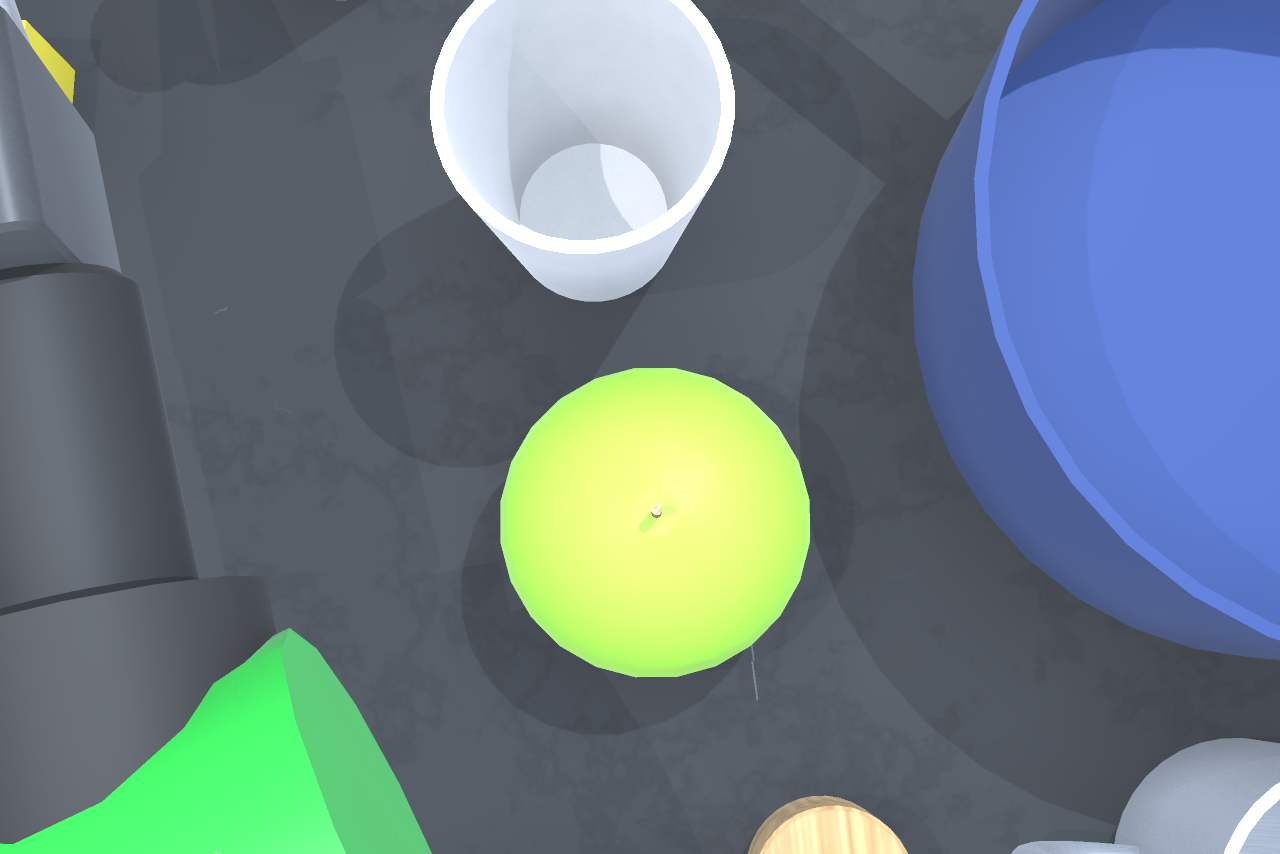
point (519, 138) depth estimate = 0.500 metres
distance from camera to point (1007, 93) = 0.533 metres
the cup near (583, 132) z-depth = 0.522 metres
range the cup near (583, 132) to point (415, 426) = 0.092 metres
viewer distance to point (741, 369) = 0.528 metres
